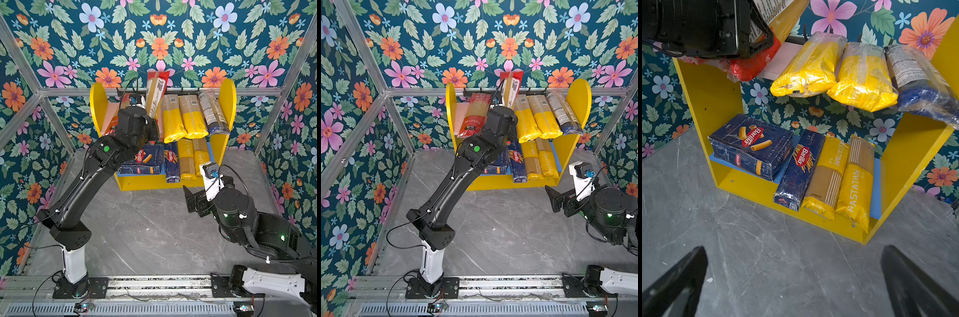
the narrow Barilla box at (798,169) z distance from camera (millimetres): 447
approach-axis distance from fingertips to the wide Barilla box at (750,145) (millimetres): 368
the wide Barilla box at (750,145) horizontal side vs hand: left
